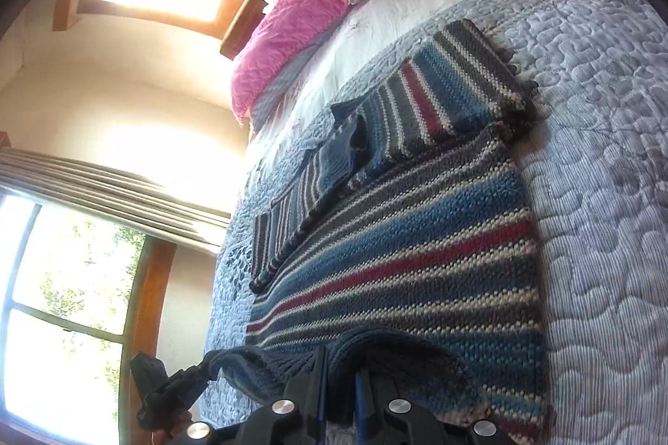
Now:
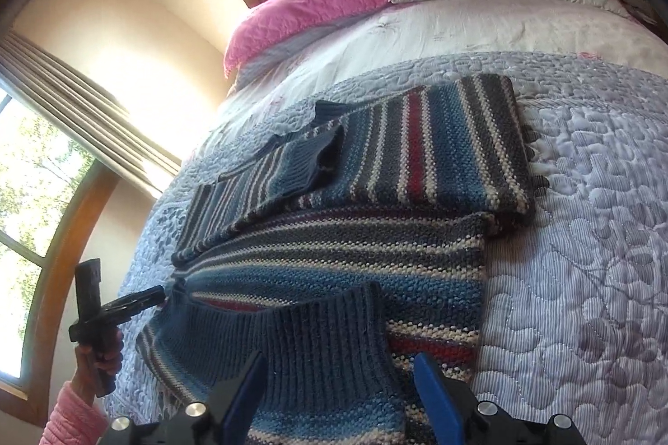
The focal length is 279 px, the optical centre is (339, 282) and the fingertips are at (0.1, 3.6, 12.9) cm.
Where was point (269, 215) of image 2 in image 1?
[328, 208]
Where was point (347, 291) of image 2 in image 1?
[412, 229]
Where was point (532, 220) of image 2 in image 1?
[536, 115]
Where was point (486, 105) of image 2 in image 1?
[460, 47]
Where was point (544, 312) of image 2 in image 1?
[575, 173]
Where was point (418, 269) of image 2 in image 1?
[461, 185]
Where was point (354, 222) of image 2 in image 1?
[399, 178]
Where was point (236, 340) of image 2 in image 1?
[327, 323]
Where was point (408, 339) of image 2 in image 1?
[474, 239]
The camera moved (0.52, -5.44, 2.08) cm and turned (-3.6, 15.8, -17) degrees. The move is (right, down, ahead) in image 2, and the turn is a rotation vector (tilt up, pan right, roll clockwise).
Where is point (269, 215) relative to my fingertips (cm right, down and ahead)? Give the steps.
In image 1: (328, 208)
Lens distortion: small
Without the rotation = (328, 208) rotated by (3.6, -15.8, 17) degrees = (275, 174)
Disparity in y = 174 - 215 = -41 px
Pixels from centre = 174 - 282 = -108 px
Depth = (focal length * move down - pixels from centre * move ahead) / disparity = (279 * (-5.44) - (-108) * 2.08) / (-41) = (-1517.76 - (-224.64)) / (-41) = -1293.12 / (-41) = 31.5 cm
Right of the camera ~ -8.2 cm
Down from the camera ~ -7.9 cm
Offset = (right, down, depth) - fingertips = (-8.2, -7.9, 31.5) - (0.1, 3.6, 12.9) = (-8.3, -11.5, 18.6) cm
Would the fingertips close on that exact spot? no
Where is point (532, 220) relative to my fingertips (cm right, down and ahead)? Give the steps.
In image 1: (536, 115)
Lens distortion: too large to triangulate
Depth ~ 15.9 cm
Right of the camera ~ 13.6 cm
Down from the camera ~ -4.4 cm
Offset = (right, down, depth) - fingertips = (13.6, -4.4, 15.9) - (0.1, 3.6, 12.9) = (13.5, -8.0, 3.0) cm
Would the fingertips close on that exact spot? no
